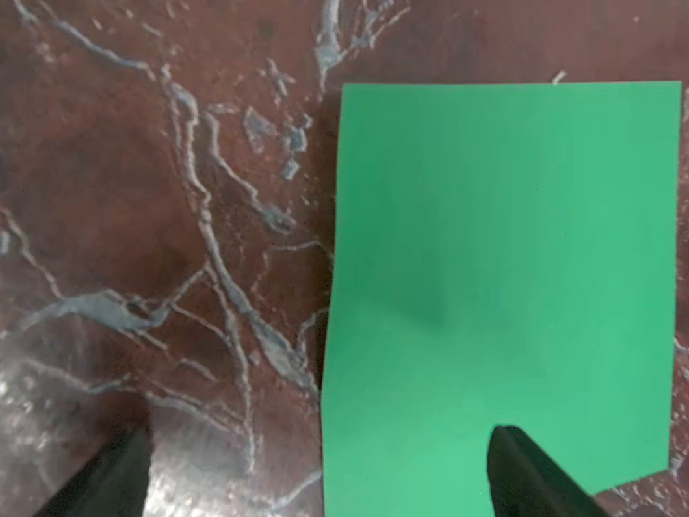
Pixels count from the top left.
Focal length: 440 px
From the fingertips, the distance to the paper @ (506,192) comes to 77 millimetres.
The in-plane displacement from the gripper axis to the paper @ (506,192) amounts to 52 millimetres right and 35 millimetres up.
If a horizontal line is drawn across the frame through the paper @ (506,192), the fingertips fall below it.
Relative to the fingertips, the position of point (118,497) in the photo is lower.
